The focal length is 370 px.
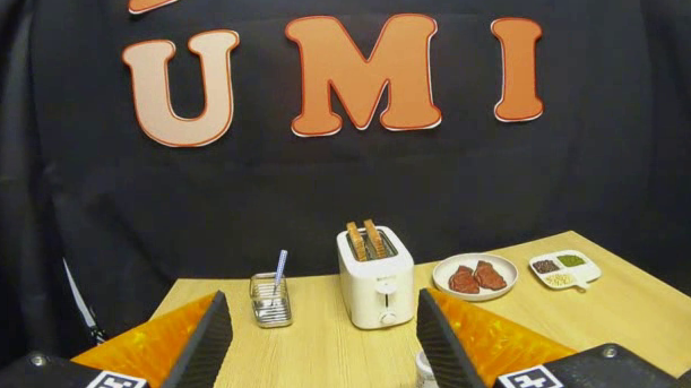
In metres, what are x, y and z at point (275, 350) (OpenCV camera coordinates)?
(-0.127, 0.348, 0.645)

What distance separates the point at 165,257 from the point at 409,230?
0.677 m

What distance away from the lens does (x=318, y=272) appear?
0.965m

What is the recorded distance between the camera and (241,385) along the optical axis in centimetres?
54.7

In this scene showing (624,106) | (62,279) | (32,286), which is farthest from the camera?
(624,106)

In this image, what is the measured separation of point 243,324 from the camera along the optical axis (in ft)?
2.385

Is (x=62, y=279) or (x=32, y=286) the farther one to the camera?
(x=62, y=279)

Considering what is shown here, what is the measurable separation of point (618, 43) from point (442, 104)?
79.2 cm

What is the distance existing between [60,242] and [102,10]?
76.0 cm

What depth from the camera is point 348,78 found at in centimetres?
83.0

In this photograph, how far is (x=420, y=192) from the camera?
0.938 m

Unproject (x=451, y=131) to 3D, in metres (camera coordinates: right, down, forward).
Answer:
(0.274, -0.176, 0.908)

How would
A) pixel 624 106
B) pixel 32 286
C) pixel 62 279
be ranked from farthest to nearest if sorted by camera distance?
pixel 624 106
pixel 62 279
pixel 32 286

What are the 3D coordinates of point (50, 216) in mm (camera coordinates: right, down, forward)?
(-809, 108, 789)

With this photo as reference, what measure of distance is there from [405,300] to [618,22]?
4.164 ft

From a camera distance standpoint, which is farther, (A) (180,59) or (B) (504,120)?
(B) (504,120)

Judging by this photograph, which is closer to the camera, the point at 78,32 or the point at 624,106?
the point at 78,32

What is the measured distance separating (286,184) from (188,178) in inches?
9.99

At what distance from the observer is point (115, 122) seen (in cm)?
81.3

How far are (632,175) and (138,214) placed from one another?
1.636m

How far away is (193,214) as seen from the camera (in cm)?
90.8

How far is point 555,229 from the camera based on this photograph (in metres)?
1.059

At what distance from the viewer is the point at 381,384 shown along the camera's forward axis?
545 millimetres
